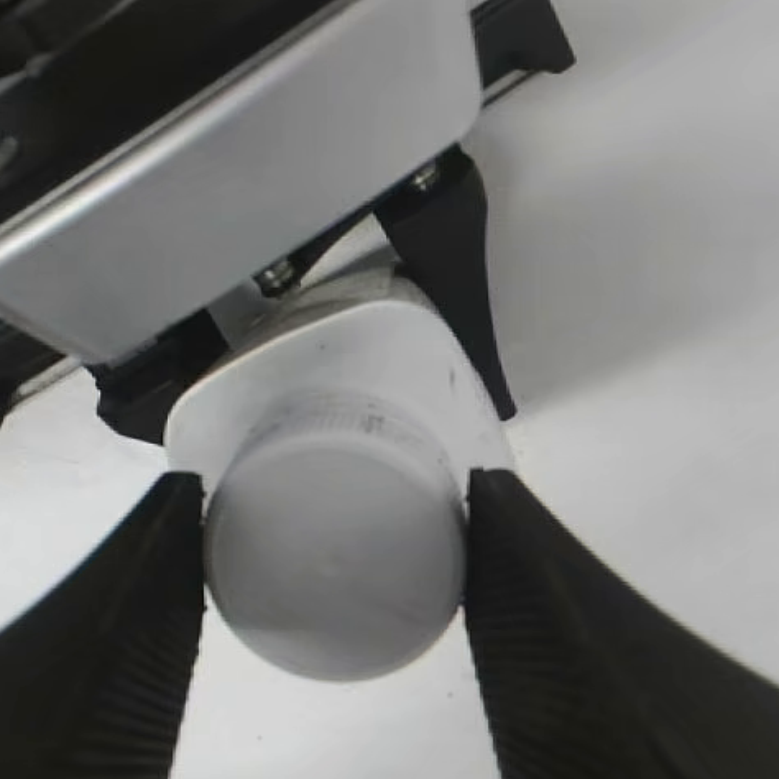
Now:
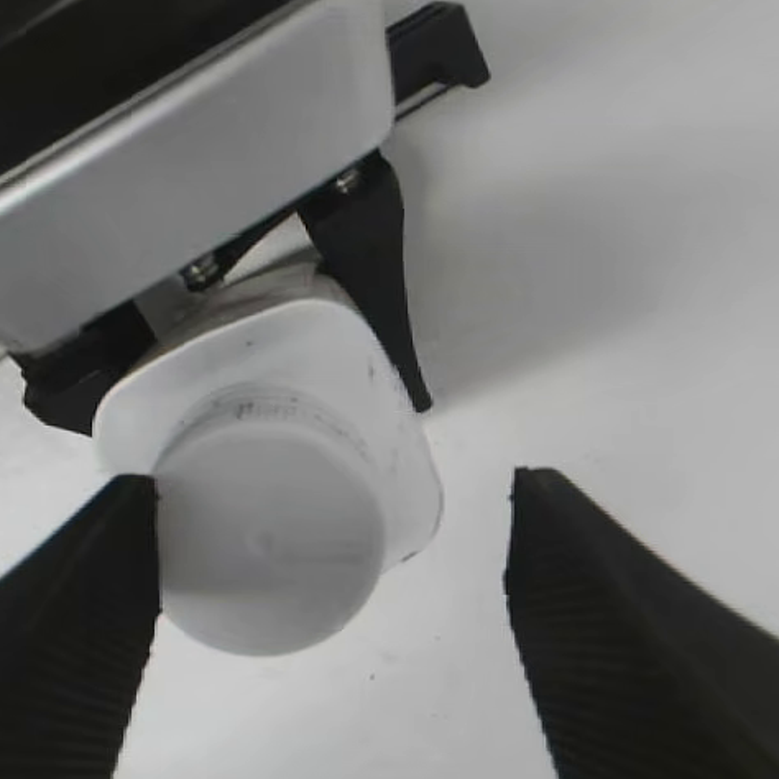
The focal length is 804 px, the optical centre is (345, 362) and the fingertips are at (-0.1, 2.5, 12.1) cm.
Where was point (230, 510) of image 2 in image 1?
[300, 526]
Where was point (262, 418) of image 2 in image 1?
[333, 427]
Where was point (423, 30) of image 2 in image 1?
[504, 11]
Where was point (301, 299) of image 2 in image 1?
[376, 301]
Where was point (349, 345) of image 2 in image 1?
[427, 349]
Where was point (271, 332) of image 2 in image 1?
[345, 336]
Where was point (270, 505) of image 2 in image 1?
[342, 521]
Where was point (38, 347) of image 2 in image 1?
[113, 357]
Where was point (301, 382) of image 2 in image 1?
[377, 388]
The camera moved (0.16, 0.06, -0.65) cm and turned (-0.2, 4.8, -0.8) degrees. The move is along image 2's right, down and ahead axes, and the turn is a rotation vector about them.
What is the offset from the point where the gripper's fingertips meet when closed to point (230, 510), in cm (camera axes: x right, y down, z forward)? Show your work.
Same point in image 1: (300, 526)
Lens distortion: small
Without the rotation = (300, 526) rotated by (0.2, -4.8, 0.8) degrees = (230, 523)
Parallax in y = 523 − 510 = 13 px
Pixels from centre = 523 − 362 = 161 px
Depth = (focal length × move down − pixels from centre × move ahead) / parallax = (804 × 0.06 − 161 × (-0.65)) / 13 = (48.24 − (-104.65)) / 13 = 152.89 / 13 = 11.8 cm
Right of the camera = (x − centre x) × depth / focal length = (230 − 345) × 11.8 / 804 = -1.7 cm
Down from the camera = (y − centre y) × depth / focal length = (510 − 362) × 11.8 / 804 = 2.2 cm
Offset = (right, down, depth) − fingertips = (-1.7, 2.2, 11.8) − (-0.1, 2.5, 12.1) = (-1.6, -0.3, -0.3) cm
Is that point where the fingertips would close? yes
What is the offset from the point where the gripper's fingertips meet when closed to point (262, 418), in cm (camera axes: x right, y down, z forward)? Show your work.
Same point in image 1: (333, 427)
Lens distortion: small
Without the rotation = (333, 427) rotated by (0.2, -4.8, 0.8) degrees = (265, 424)
Parallax in y = 424 − 418 = 6 px, too small to triangulate
Estimated depth ≈ 12.1 cm
Right of the camera = (x − centre x) × depth / focal length = (262 − 345) × 12.1 / 804 = -1.2 cm
Down from the camera = (y − centre y) × depth / focal length = (418 − 362) × 12.1 / 804 = 0.8 cm
Offset = (right, down, depth) − fingertips = (-1.2, 0.8, 12.1) − (-0.1, 2.5, 12.1) = (-1.1, -1.7, 0.0) cm
Is that point where the fingertips would close? maybe
